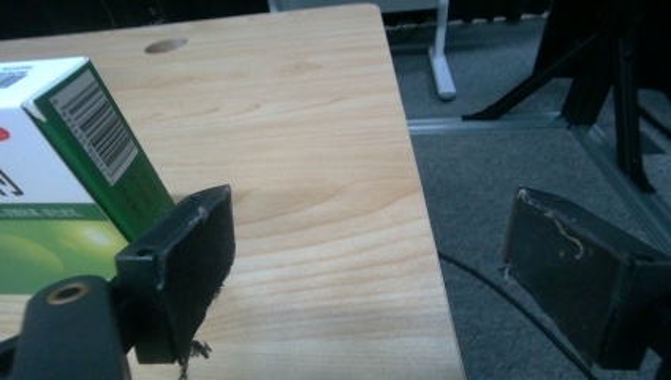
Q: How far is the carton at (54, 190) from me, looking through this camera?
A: 11.5 centimeters.
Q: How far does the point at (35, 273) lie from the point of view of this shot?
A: 14.1 centimeters.
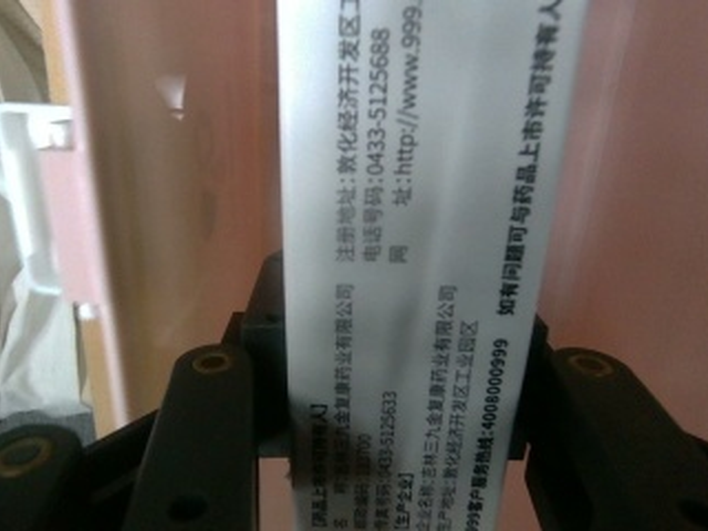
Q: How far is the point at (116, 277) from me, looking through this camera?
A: 10.3 centimeters.
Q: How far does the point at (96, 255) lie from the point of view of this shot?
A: 9.7 centimeters.
